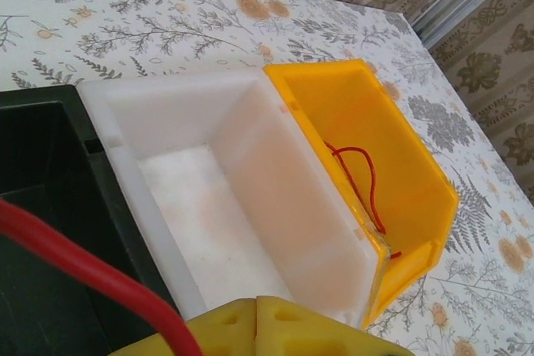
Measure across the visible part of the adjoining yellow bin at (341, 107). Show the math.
Real size ≈ 17.9 cm
Edges: (334, 62), (418, 277)
Apparent size = √((418 − 334)² + (277 − 62)²) = 231 px
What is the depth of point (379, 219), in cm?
32.4
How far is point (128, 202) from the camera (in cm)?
16.5
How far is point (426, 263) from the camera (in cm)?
31.1
